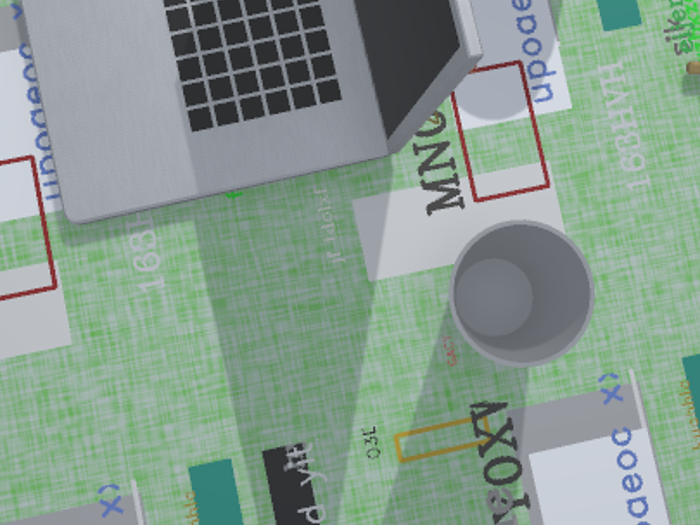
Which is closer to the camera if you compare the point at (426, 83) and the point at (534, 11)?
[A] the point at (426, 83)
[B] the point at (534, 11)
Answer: A
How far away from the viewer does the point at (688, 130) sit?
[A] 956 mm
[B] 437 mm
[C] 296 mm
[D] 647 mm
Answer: D
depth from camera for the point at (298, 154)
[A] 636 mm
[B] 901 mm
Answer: A
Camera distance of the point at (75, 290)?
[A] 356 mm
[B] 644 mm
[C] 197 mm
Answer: B
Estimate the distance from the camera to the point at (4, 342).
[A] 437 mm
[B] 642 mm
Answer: B
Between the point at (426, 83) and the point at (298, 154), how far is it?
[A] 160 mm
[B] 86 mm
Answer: A
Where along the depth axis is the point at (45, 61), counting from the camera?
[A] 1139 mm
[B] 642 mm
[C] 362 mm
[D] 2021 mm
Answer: B
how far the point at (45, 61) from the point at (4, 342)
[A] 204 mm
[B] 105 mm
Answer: A
